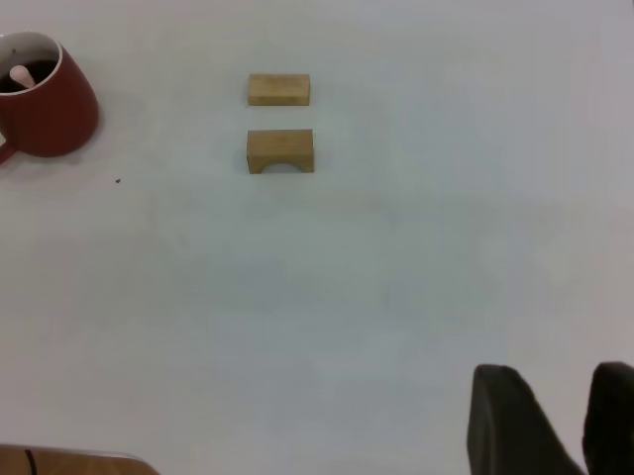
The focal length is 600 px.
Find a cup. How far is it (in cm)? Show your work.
Location: (50, 115)
Edges: (50, 38), (50, 156)
Span in pixels = 156 - 38 = 118 px
Actual span ~ 11.1 cm
Distance = focal length * actual span / span in pixels = 600 * 11.1 / 118 = 56.4 cm
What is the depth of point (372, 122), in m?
0.619
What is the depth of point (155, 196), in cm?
57.7
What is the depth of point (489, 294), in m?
0.527
